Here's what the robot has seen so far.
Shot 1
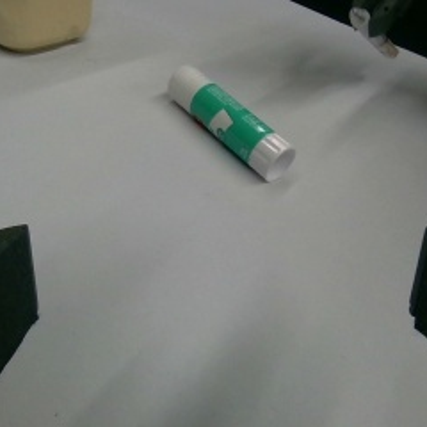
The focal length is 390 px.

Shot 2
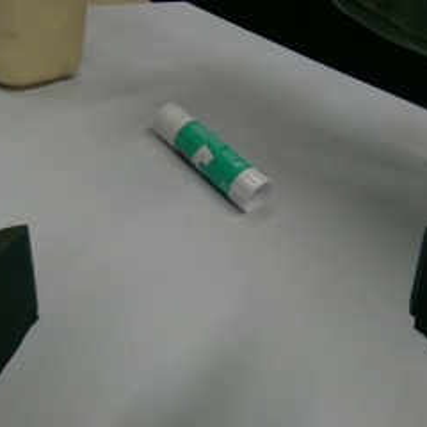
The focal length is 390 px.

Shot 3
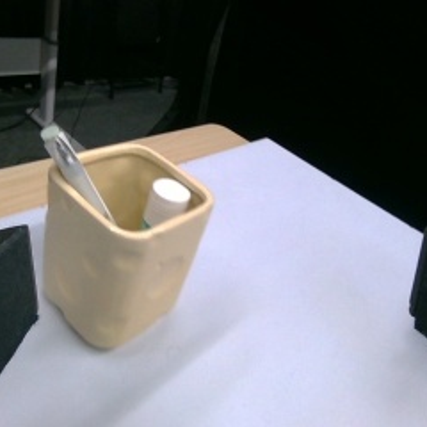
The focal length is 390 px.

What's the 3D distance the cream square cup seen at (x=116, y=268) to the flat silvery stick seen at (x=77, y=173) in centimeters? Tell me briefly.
Estimated: 5.8 centimetres.
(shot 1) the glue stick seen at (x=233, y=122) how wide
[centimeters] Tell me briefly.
I'd put it at 2.6 centimetres.
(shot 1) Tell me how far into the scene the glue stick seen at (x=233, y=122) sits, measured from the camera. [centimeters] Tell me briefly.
Looks like 23.1 centimetres.
